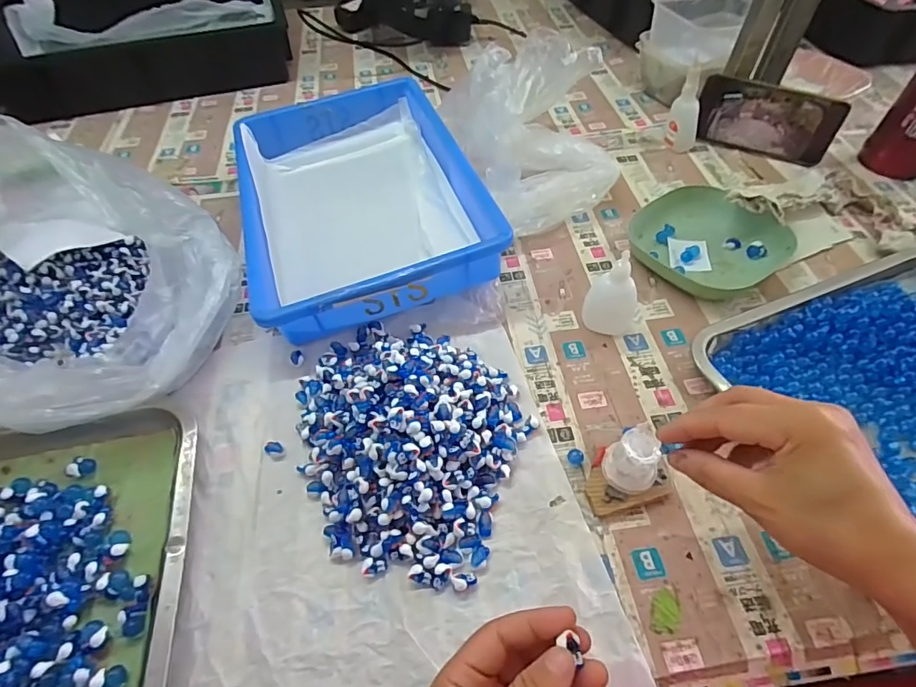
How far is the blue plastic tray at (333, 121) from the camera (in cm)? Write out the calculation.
Opposite edges: (247, 289), (509, 224)
Physical size ≈ 30.9 cm
Size in pixels = √((509 − 247)² + (289 − 224)²) = 270 px
Focal length ≈ 490 px
Depth = focal length × physical size / size in pixels = 490 × 30.9 / 270 = 56.1 cm
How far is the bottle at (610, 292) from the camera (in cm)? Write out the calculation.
Opposite edges: (624, 250), (624, 334)
Physical size ≈ 7.7 cm
Size in pixels = 334 − 250 = 84 px
Depth = focal length × physical size / size in pixels = 490 × 7.7 / 84 = 44.9 cm
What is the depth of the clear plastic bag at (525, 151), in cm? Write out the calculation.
Opposite edges: (491, 43), (593, 207)
Physical size ≈ 22.7 cm
Size in pixels = √((593 − 491)² + (207 − 43)²) = 193 px
Depth = focal length × physical size / size in pixels = 490 × 22.7 / 193 = 57.6 cm
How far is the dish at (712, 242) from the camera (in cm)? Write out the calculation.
Opposite edges: (628, 242), (796, 242)
Physical size ≈ 18.0 cm
Size in pixels = 796 − 628 = 168 px
Depth = focal length × physical size / size in pixels = 490 × 18.0 / 168 = 52.5 cm
